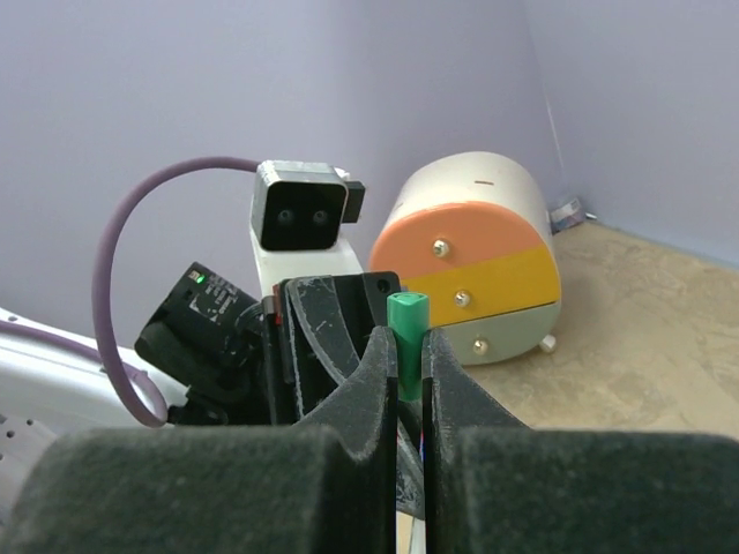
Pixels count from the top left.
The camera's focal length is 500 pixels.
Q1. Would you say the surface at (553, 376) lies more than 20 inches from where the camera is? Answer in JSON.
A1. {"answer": true}

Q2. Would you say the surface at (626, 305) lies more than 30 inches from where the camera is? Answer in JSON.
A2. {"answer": false}

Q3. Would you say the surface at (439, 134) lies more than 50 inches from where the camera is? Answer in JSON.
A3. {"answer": false}

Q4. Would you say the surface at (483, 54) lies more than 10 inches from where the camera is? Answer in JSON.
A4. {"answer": true}

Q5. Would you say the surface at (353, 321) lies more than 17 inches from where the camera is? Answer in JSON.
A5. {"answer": false}

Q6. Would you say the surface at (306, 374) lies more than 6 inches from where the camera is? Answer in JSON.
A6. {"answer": true}

